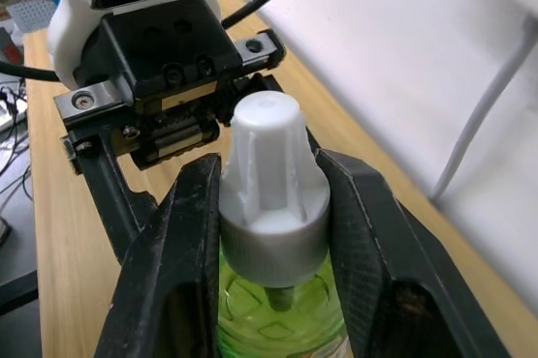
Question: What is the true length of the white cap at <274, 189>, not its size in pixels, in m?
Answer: 0.043 m.

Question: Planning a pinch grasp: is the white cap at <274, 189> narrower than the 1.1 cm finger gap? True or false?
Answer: False.

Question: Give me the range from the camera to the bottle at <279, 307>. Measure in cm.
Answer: 9.4 cm.

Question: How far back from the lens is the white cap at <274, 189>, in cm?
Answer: 7.8 cm.

